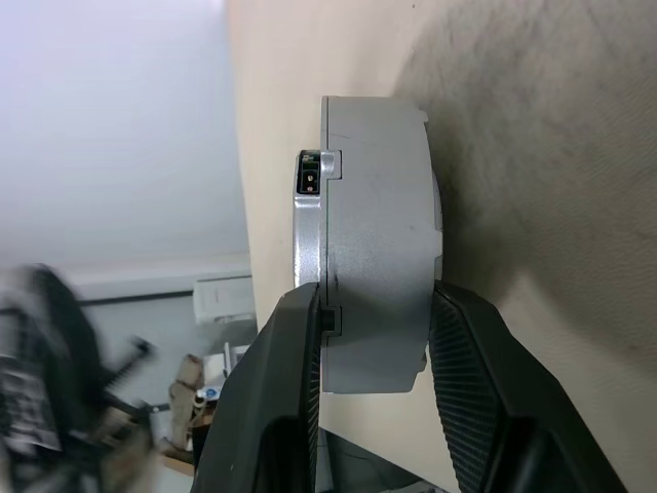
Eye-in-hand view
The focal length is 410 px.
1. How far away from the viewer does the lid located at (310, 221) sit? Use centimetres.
around 9.5 cm
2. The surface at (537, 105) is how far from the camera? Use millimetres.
around 93 mm
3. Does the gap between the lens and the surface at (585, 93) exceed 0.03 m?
yes
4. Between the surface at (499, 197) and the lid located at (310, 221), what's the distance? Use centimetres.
around 5.1 cm
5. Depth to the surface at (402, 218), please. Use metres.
around 0.089 m
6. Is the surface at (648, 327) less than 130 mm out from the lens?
yes
